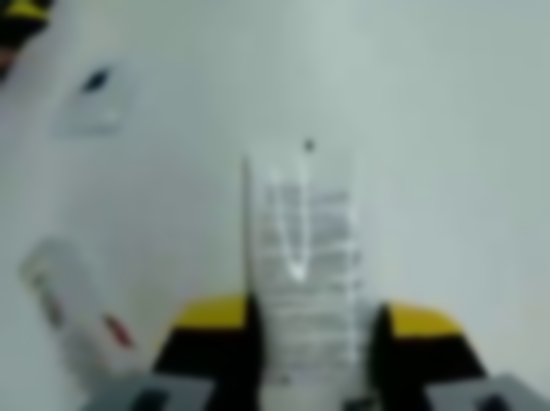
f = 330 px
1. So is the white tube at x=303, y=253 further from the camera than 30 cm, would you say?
No
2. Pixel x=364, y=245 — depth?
Somewhere near 13.9 cm.
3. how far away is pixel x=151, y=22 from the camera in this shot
Maybe 22.9 cm.
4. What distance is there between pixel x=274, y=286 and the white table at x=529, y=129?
Roughly 17.2 cm.
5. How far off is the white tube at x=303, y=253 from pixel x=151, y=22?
I get 22.3 cm.
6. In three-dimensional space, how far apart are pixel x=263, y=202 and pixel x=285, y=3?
Straight line: 16.8 cm.
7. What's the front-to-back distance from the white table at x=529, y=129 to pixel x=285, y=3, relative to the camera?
Pixel x=285, y=3 is 6.8 cm farther back.
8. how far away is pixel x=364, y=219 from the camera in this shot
It's about 14.4 cm away.
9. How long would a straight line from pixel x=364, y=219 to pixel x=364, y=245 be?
My estimate is 1.2 cm.
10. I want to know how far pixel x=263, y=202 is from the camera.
Pixel x=263, y=202 sits about 15.2 cm away.
